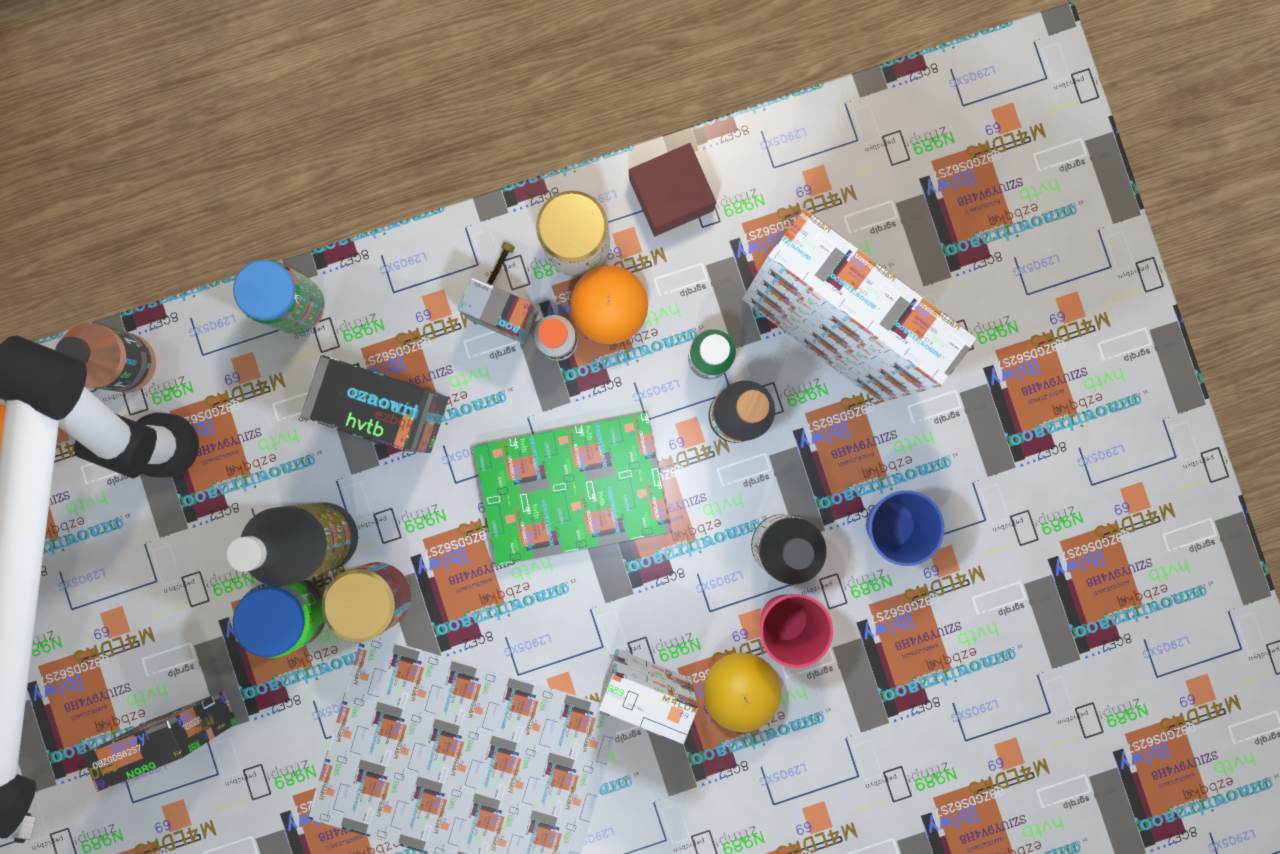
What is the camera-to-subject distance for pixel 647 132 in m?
2.150

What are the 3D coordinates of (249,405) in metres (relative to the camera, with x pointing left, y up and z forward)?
(0.429, 0.024, 1.498)

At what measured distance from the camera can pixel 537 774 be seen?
58.50 inches

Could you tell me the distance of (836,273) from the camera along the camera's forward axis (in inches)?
46.89

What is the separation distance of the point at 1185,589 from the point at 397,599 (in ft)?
2.796

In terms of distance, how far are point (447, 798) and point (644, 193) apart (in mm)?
689

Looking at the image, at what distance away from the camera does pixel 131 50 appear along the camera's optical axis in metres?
2.154

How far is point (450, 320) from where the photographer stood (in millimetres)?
1501

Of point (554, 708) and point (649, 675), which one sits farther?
point (554, 708)

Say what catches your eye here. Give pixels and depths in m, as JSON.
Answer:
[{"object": "box", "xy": [498, 310], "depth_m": 1.401}]

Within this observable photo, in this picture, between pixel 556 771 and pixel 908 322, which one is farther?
pixel 556 771

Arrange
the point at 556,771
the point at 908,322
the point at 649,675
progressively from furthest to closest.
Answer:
the point at 556,771 → the point at 649,675 → the point at 908,322

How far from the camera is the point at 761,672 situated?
142.5cm

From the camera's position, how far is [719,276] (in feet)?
4.929

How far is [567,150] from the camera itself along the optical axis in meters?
2.149

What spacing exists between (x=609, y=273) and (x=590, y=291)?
29 millimetres

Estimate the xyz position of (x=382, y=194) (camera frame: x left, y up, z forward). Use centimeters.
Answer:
(40.6, 36.6, 214.7)

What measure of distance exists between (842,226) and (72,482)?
892 mm
